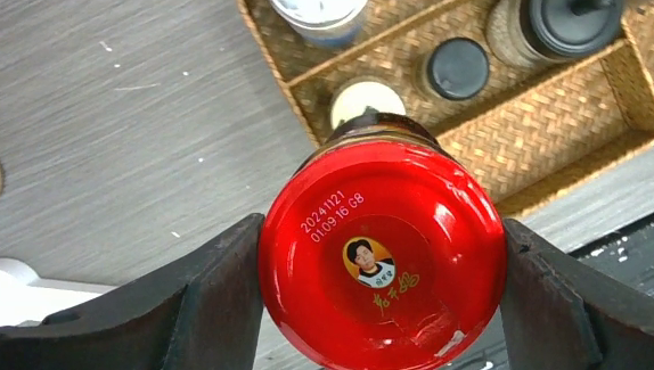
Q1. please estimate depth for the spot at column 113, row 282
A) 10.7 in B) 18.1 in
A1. B

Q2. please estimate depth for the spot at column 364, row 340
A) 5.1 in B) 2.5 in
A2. A

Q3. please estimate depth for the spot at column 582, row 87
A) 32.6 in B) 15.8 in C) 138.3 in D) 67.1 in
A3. B

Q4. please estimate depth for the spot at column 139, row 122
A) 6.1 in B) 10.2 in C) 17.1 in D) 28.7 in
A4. C

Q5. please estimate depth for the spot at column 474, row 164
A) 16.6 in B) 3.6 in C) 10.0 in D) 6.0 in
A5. A

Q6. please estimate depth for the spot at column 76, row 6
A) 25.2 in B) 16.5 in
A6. B

